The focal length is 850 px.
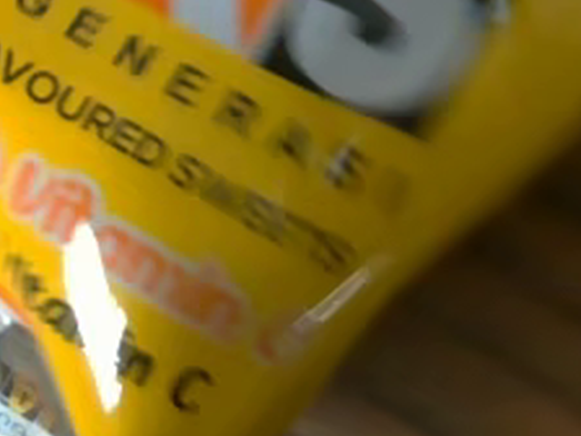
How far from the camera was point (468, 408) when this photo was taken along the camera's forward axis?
0.379ft

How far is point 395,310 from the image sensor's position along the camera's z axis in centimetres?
11.1

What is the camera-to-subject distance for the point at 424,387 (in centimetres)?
11.5

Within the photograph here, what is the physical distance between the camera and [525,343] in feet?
0.367

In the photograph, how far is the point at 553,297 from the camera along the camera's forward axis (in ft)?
0.359

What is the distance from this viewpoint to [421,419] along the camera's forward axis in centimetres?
11.7

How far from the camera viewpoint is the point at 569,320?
11.0cm

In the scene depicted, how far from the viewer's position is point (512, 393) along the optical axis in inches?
4.50

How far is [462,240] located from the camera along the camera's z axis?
10.8 cm
